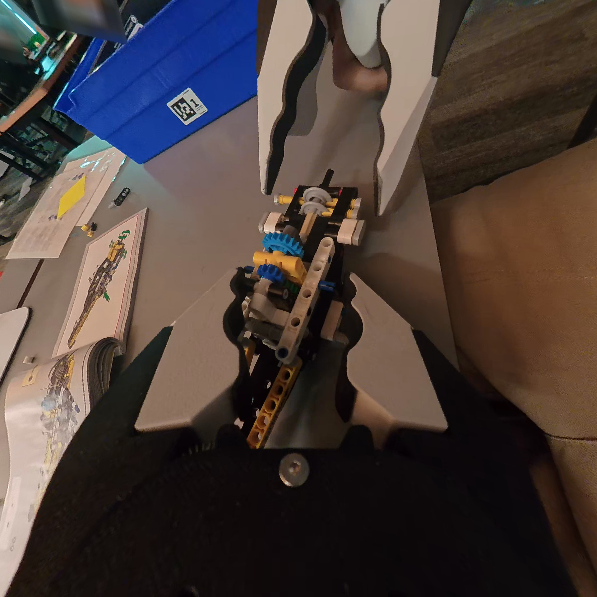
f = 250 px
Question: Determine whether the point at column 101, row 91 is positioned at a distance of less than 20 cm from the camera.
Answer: nope

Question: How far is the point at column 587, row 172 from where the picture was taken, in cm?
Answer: about 16.4 cm

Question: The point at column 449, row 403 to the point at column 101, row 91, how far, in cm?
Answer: about 44.1 cm

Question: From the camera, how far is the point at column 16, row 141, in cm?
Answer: about 316.6 cm

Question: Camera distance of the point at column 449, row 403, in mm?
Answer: about 67 mm

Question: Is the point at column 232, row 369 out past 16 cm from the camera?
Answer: nope

